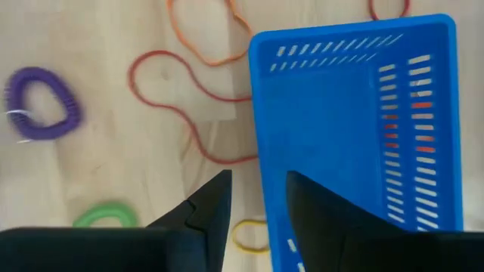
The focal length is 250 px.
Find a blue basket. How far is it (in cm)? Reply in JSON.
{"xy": [355, 86], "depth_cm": 18.6}
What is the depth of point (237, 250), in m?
0.20
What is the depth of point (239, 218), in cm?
19.5
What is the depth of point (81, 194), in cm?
18.5
